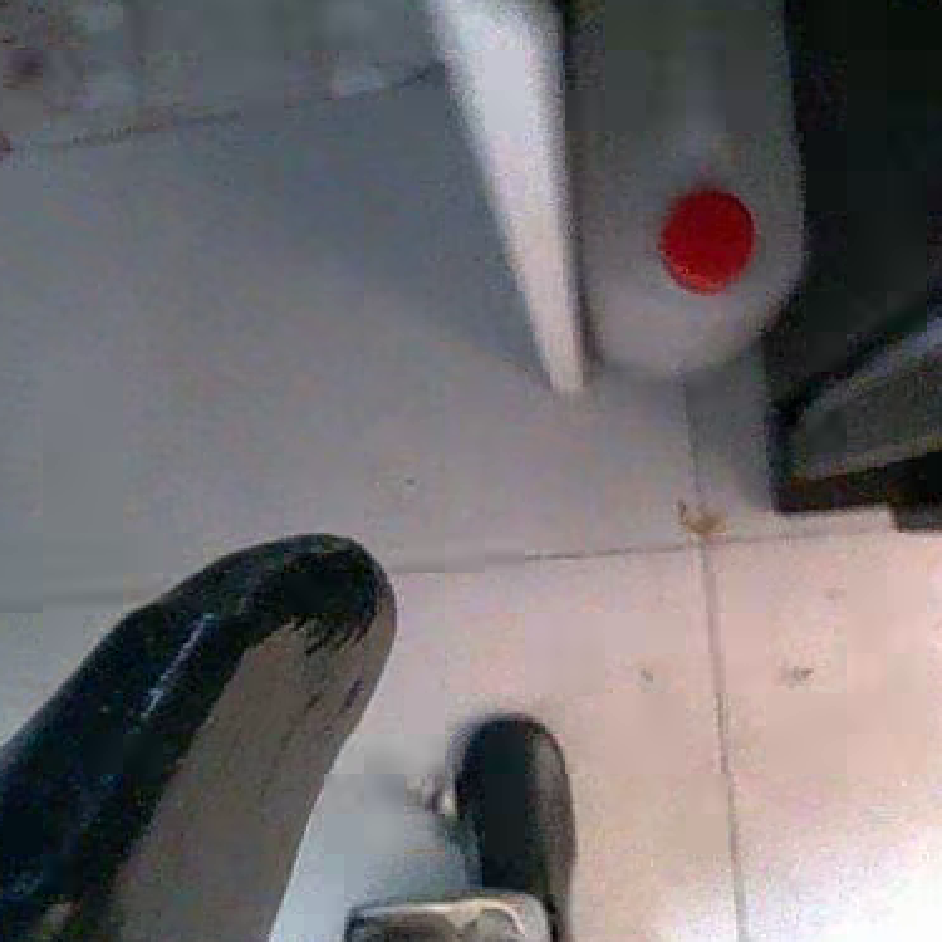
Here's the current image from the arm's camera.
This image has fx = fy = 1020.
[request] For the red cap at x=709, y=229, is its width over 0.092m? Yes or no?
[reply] No
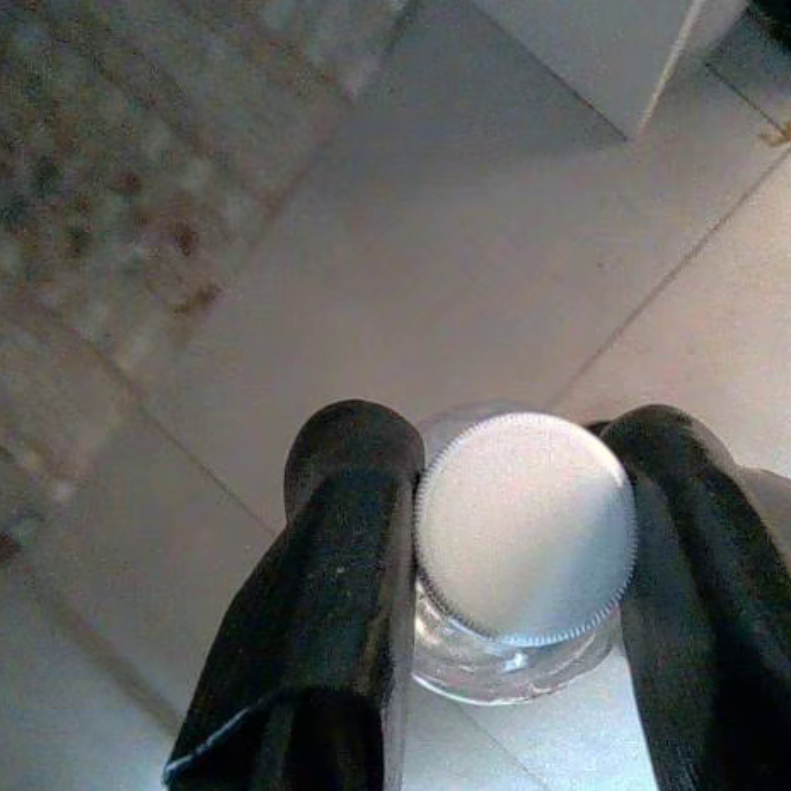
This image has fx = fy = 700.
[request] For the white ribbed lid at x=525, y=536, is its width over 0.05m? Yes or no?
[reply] No
